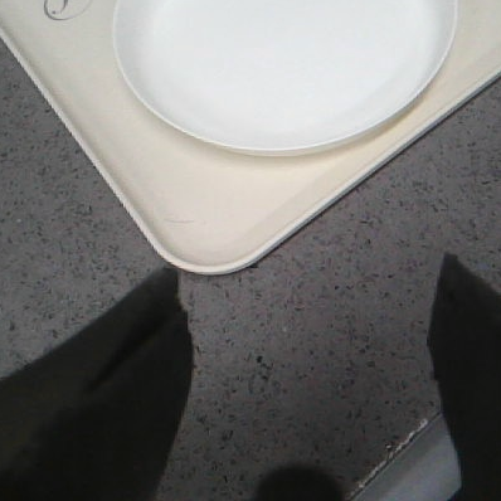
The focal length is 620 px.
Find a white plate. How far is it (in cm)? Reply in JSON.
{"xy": [282, 23], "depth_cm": 34.7}
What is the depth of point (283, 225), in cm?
28.7
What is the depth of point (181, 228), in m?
0.29
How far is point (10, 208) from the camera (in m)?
0.30
